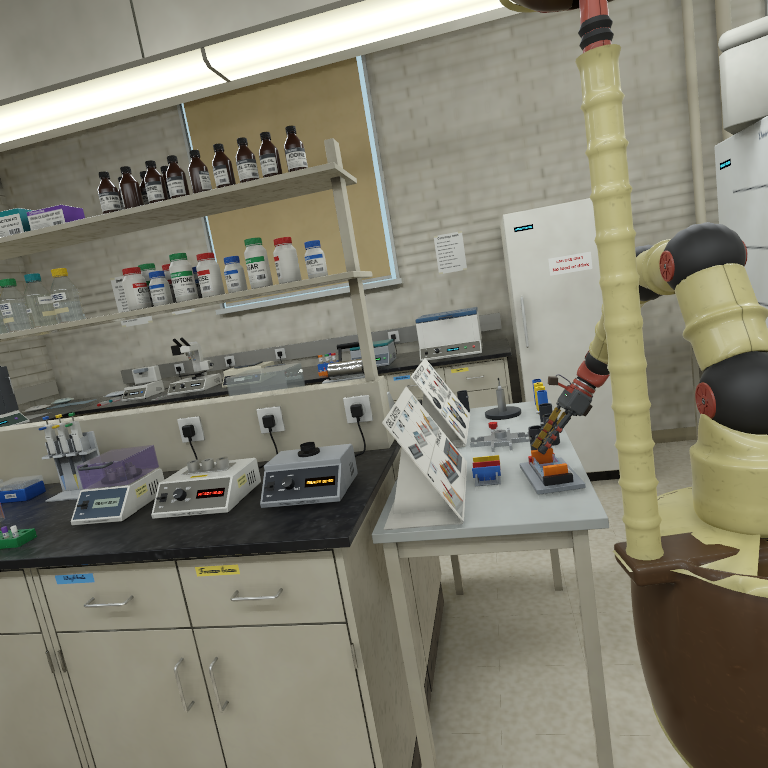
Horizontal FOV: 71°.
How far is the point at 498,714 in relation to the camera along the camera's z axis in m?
1.78

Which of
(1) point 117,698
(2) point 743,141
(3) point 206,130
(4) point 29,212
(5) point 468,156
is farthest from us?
(3) point 206,130

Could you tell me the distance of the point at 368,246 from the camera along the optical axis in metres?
4.07

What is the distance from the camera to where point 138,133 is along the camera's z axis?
426.6 cm

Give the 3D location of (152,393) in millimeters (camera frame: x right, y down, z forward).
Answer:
(-1770, 73, 4121)

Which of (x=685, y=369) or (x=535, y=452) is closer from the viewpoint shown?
(x=535, y=452)

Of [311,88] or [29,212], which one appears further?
[311,88]

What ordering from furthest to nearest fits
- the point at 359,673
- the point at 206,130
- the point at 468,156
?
the point at 206,130 > the point at 468,156 > the point at 359,673

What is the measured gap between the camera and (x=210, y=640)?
4.218 ft

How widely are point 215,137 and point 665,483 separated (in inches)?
157.27

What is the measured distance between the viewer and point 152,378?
4195mm

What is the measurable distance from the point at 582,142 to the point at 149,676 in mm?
3870

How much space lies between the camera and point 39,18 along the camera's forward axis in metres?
2.84

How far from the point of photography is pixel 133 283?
1.72 meters

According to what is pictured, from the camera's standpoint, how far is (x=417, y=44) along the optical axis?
3.77 metres

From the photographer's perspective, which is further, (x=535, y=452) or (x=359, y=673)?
(x=535, y=452)

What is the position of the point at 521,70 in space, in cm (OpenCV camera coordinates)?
(93.8, -213.8, 367.5)

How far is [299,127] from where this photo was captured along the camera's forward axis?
399.2 centimetres

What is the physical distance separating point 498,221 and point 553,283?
2.956 ft

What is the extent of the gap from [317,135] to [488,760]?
3.88 metres

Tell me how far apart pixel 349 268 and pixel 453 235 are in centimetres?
251.8

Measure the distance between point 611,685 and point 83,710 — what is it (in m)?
1.61

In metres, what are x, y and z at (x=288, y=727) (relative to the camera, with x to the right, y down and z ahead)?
(-0.229, 0.824, 1.293)
